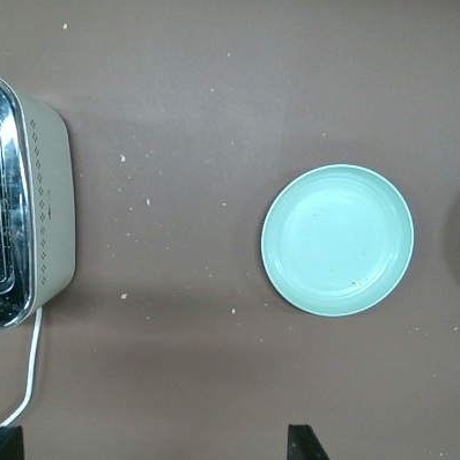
To bring the plate seen at (336, 236) to the middle of the view, should the image content be dragged left or right? Left
For someone facing the lens head-on, which arm, right or left, would have to reach across their body to touch the plate seen at (336, 236)? Right
